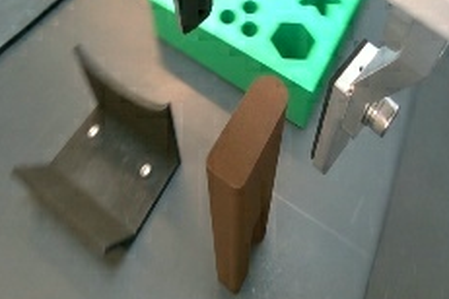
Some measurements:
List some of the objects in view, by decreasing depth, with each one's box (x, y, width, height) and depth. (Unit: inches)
black metal bracket: [16, 47, 165, 207]; 12.4 in
brown wooden block: [206, 76, 82, 217]; 6.2 in

